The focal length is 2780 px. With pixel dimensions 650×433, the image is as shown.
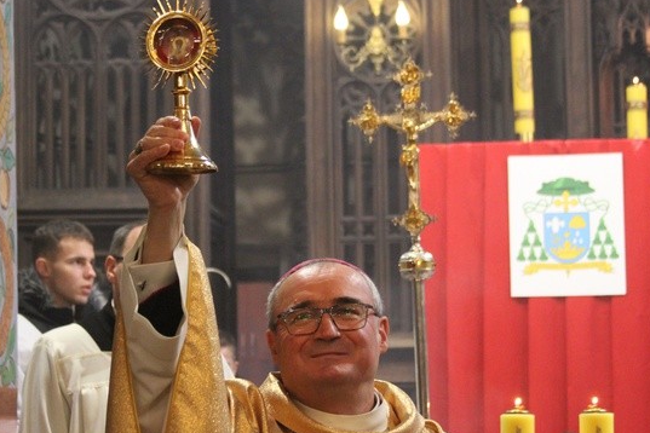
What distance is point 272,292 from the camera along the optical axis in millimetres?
5133

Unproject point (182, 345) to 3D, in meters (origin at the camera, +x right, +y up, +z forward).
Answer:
(-0.23, -0.21, 4.52)

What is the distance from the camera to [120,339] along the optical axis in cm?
451

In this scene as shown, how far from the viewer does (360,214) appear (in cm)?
1730

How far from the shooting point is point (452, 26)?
1952cm

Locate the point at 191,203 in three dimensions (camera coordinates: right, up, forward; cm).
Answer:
(-85, 8, 1779)

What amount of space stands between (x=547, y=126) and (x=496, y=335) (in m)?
7.65

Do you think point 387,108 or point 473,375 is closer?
point 473,375

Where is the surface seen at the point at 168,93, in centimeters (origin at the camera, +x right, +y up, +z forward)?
(-102, 80, 1808)

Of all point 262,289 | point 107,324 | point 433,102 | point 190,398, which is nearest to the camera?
point 190,398

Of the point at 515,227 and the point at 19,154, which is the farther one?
the point at 19,154

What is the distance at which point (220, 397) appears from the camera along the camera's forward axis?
4536 mm

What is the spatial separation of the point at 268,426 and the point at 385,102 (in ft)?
40.5

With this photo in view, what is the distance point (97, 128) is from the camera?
59.1 ft

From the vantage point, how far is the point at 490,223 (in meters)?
12.4

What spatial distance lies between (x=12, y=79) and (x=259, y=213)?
12134 millimetres

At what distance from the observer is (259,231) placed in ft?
66.5

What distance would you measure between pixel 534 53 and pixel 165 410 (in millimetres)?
15348

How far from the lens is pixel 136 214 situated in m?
17.9

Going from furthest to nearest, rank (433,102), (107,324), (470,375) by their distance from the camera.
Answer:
1. (433,102)
2. (470,375)
3. (107,324)

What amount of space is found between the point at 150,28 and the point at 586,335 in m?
7.97

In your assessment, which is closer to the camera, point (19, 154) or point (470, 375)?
point (470, 375)

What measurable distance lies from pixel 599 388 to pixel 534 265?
2.04ft
